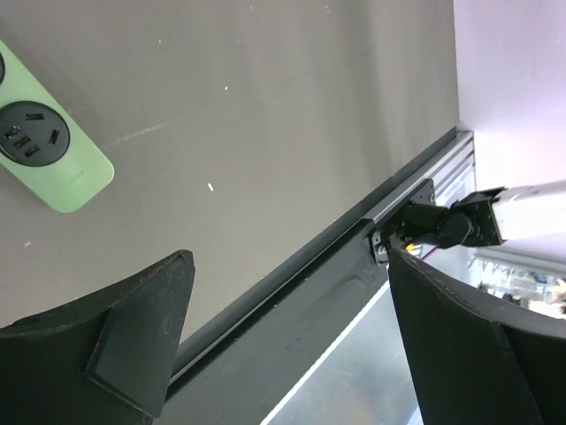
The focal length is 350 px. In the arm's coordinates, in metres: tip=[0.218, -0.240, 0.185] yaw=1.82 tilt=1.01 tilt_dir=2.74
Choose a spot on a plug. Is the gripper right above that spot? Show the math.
Plug: pixel (34, 132)
Where the gripper would land: (141, 218)
Gap right in the image ≈ -0.070 m
Gap up in the image ≈ 0.059 m
Image right, in the arm's axes = (cos(yaw), sin(yaw)) = (cos(1.82), sin(1.82)) = (-0.247, 0.969)
Image up, in the arm's axes = (-sin(yaw), cos(yaw)) = (-0.969, -0.247)
Move = gap right * image right + gap up * image up = -0.070 * (-0.247, 0.969) + 0.059 * (-0.969, -0.247) = (-0.040, -0.082) m
Goal = tip + move = (0.218, -0.240) + (-0.040, -0.082) = (0.178, -0.322) m
Distance to move = sqrt((-0.040)^2 + (-0.082)^2) = 0.091 m
Lined up (within 0.02 m)? 0.091 >= 0.02, so no
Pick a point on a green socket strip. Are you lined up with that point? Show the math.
Green socket strip: pixel (67, 181)
Where the gripper would land: (141, 218)
Gap right in the image ≈ -0.055 m
Gap up in the image ≈ 0.032 m
Image right, in the arm's axes = (cos(yaw), sin(yaw)) = (cos(1.82), sin(1.82)) = (-0.247, 0.969)
Image up, in the arm's axes = (-sin(yaw), cos(yaw)) = (-0.969, -0.247)
Move = gap right * image right + gap up * image up = -0.055 * (-0.247, 0.969) + 0.032 * (-0.969, -0.247) = (-0.017, -0.061) m
Goal = tip + move = (0.218, -0.240) + (-0.017, -0.061) = (0.201, -0.301) m
Distance to move = sqrt((-0.017)^2 + (-0.061)^2) = 0.063 m
Lined up (within 0.02 m)? 0.063 >= 0.02, so no
